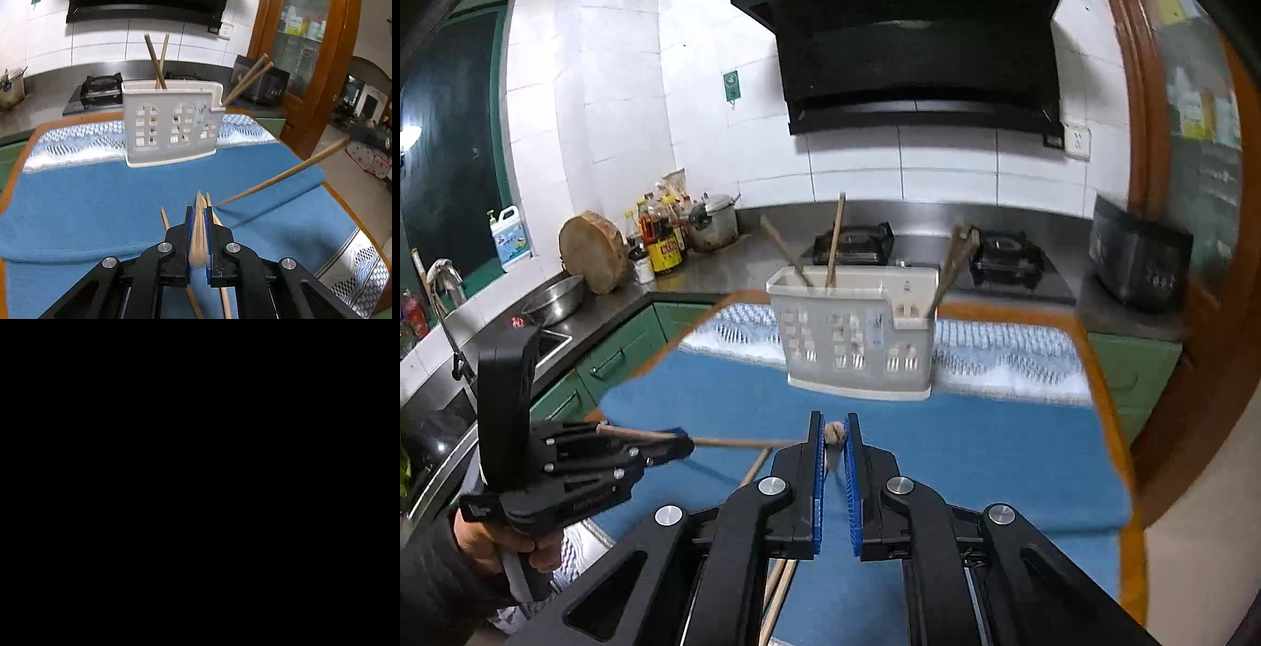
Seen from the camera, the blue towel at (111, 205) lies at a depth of 0.244 meters.
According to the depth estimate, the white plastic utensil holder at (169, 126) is 0.300 meters from the camera.
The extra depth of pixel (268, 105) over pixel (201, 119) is 0.592 meters.
